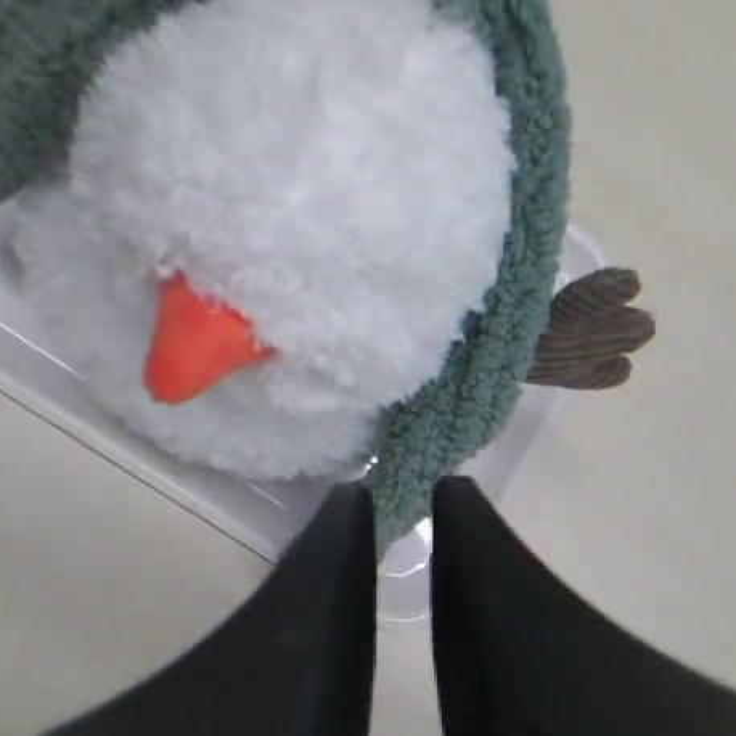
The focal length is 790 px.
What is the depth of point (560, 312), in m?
0.232
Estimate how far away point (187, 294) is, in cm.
17.5
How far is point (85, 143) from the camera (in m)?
0.185
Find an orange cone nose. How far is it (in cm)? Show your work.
Position in the image: (203, 341)
Edges: (164, 282), (216, 381)
Apparent size = sqrt((216 - 164)^2 + (381 - 282)^2) = 112 px
Actual size: about 2.5 cm
Distance = focal length * actual size / apparent size = 790 * 2.5 / 112 = 17.6 cm
